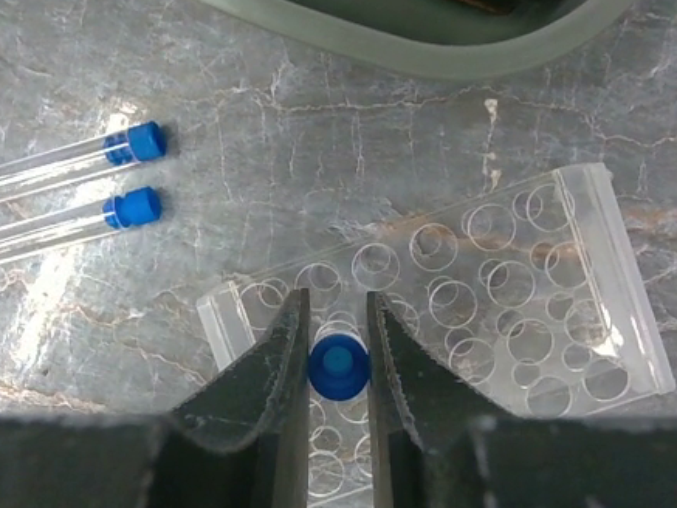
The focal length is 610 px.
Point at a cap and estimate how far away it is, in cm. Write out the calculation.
Position in the image: (340, 360)
Edges: (339, 333), (339, 400)
Apparent size = 400 - 333 = 67 px
Real size ~ 1.4 cm
Depth = focal length * real size / apparent size = 610 * 1.4 / 67 = 12.7 cm
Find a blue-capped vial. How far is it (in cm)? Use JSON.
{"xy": [120, 151], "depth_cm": 21.2}
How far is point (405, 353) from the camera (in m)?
0.10
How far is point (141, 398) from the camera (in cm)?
22.4
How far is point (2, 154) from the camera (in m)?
0.22
